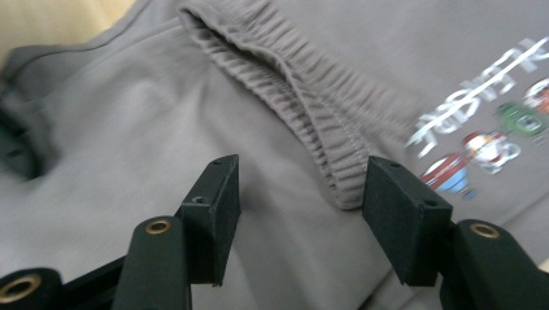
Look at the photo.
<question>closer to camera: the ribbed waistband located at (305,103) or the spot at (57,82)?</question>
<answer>The ribbed waistband located at (305,103) sits closer.</answer>
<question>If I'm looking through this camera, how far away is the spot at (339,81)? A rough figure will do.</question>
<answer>Estimated at 132 mm.</answer>
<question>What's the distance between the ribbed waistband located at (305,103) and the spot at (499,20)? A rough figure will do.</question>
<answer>I'd say 134 mm.</answer>
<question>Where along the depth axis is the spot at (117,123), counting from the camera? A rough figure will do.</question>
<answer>It's 131 mm away.</answer>
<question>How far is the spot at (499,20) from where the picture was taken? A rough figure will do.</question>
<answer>Somewhere near 158 mm.</answer>
